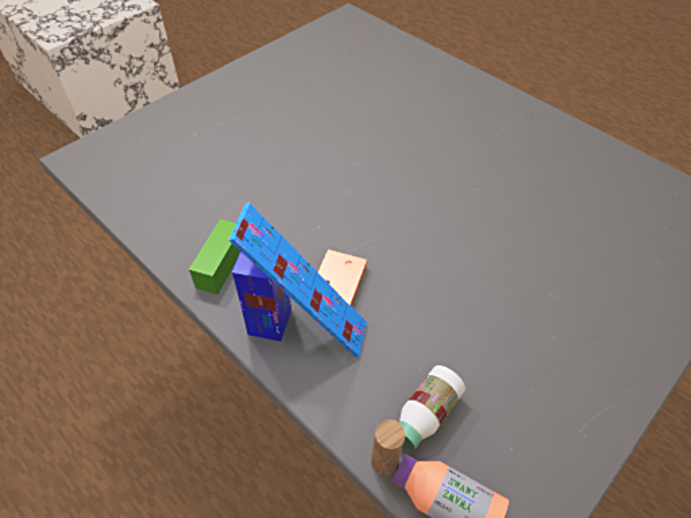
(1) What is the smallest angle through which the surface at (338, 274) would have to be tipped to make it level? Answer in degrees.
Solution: 0°.
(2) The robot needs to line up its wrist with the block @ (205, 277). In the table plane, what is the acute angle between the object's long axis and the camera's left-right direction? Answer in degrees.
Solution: 72°.
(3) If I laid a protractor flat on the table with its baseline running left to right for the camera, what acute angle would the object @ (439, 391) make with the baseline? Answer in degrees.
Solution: 51°.
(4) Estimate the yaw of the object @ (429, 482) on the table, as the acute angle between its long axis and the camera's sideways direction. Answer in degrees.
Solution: 30°.
